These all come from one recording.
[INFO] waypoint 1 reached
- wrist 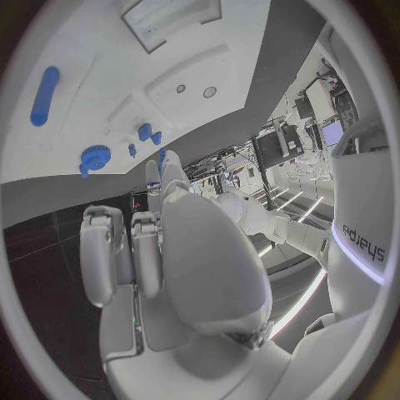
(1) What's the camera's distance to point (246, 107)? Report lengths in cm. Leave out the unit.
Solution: 23.6
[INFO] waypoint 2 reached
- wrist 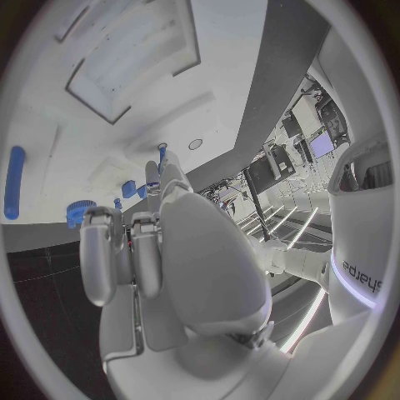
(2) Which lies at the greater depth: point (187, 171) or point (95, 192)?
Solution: point (187, 171)
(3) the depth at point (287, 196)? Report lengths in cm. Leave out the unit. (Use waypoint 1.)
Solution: 394.1
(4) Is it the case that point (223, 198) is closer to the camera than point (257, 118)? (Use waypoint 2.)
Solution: No.
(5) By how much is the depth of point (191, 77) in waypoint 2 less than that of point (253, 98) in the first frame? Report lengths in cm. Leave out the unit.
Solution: 13.3
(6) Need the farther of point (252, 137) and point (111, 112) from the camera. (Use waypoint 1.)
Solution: point (252, 137)
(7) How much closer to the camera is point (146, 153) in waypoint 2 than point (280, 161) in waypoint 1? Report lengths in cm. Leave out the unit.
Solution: 89.2
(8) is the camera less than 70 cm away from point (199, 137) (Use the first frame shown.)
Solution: Yes.
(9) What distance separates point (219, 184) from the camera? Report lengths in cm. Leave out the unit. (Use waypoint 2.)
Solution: 63.5
